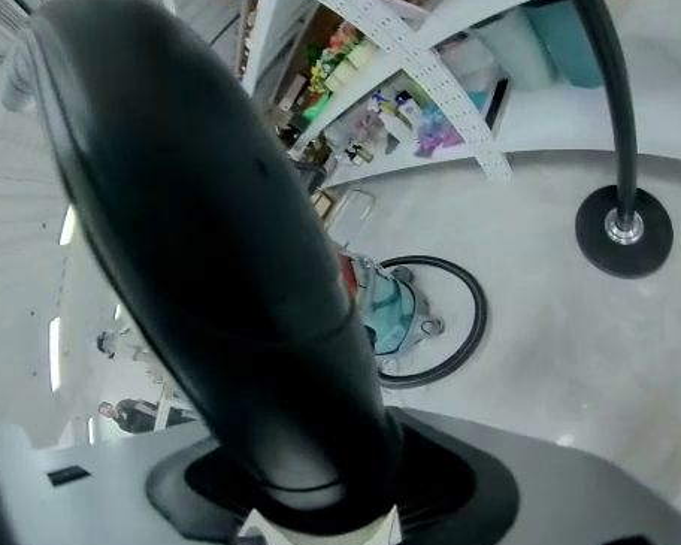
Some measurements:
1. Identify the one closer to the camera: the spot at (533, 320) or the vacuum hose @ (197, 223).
vacuum hose @ (197, 223)
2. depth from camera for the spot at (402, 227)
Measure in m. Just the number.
1.211
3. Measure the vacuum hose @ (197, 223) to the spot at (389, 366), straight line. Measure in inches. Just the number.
35.9
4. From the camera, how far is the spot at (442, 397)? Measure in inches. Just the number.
25.4
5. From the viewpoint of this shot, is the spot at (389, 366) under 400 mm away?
No
